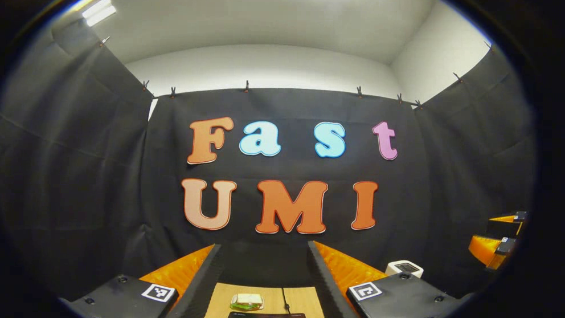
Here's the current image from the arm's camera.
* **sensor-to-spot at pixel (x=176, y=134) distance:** 93 cm
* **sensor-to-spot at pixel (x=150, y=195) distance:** 79 cm
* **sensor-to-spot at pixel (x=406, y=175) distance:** 94 cm
